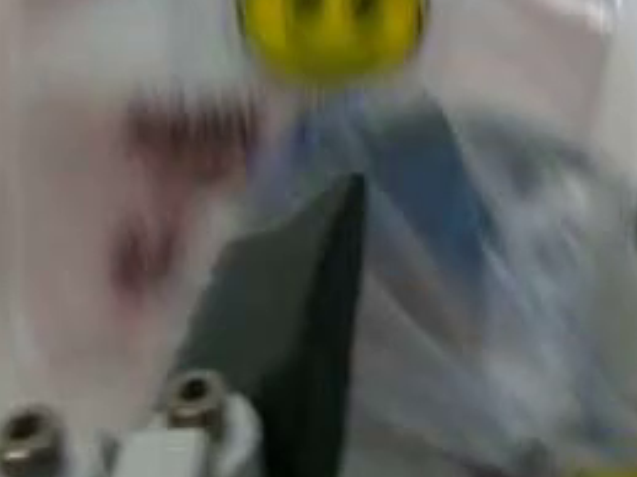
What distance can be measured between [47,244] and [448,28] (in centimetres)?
23.7

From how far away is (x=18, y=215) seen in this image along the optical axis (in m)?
0.426

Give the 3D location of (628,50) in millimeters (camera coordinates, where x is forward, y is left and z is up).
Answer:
(542, -221, 101)

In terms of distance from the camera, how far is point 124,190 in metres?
0.445

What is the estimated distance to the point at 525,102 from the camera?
1.511 feet

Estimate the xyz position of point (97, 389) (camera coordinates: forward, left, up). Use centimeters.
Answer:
(48.7, 12.5, -6.6)

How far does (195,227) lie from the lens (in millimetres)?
469

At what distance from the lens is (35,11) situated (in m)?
0.387

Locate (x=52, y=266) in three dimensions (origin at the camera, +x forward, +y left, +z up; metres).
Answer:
(0.446, 0.137, -0.011)

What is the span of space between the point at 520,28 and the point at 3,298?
29.9 centimetres

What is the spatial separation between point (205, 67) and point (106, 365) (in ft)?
0.488

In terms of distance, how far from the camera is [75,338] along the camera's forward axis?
1.536 feet

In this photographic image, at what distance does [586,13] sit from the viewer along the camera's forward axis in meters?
0.426

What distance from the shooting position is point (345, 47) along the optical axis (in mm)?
453

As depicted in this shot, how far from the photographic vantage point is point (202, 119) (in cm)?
43.9
